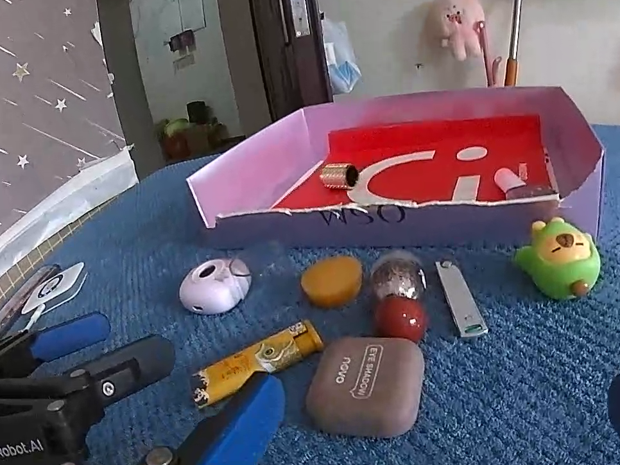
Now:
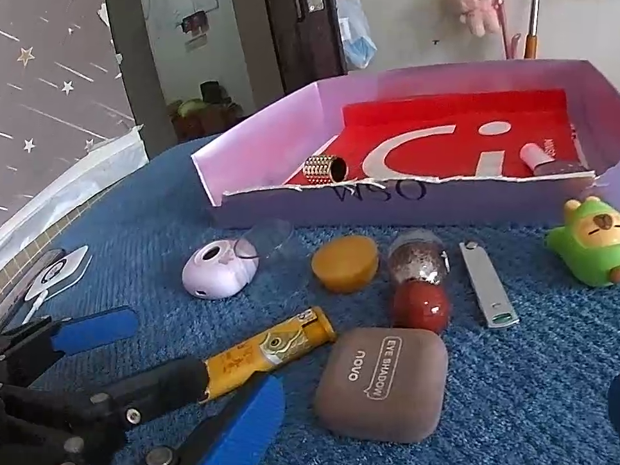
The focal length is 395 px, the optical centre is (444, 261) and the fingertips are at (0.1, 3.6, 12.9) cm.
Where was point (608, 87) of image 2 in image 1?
[577, 113]
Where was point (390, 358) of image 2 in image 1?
[373, 363]
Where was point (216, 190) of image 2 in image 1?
[210, 212]
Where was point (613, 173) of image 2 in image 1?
[576, 196]
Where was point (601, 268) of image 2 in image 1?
[563, 282]
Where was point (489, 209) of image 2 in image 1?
[463, 230]
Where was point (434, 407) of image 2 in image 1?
[412, 406]
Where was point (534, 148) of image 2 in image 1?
[507, 172]
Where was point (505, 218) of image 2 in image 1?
[478, 238]
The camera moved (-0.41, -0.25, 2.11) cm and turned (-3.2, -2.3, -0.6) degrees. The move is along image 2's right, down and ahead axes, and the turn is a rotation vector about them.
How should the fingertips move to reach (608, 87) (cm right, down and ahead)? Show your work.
Match in image 1: (577, 113)
Lens distortion: too large to triangulate
Estimated depth ≈ 26.9 cm
Right of the camera ≈ 12.8 cm
Down from the camera ≈ -13.7 cm
Offset = (right, down, depth) − fingertips = (12.8, -13.7, 26.9) − (0.1, 3.6, 12.9) = (12.7, -17.3, 14.0) cm
Between the fingers? no
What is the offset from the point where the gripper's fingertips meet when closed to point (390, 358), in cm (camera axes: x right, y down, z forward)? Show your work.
Match in image 1: (373, 363)
Lens distortion: small
With the camera's turn undone = (373, 363) rotated by (3.2, 2.3, 0.6) degrees = (389, 339)
Parallax in y = 339 − 358 = -19 px
Pixels from centre = 339 − 261 = 78 px
Depth = (focal length × move down − pixels from centre × move ahead) ÷ parallax = (395 × (-0.25) − 78 × 2.11) ÷ (-19) = (-98.75 − 164.58) ÷ (-19) = -263.33 ÷ (-19) = 13.9 cm
Right of the camera = (x − centre x) × depth ÷ focal length = (390 − 444) × 13.9 ÷ 395 = -1.9 cm
Down from the camera = (y − centre y) × depth ÷ focal length = (358 − 261) × 13.9 ÷ 395 = 3.4 cm
Offset = (right, down, depth) − fingertips = (-1.9, 3.4, 13.9) − (0.1, 3.6, 12.9) = (-2.0, -0.2, 1.0) cm
Between the fingers? maybe
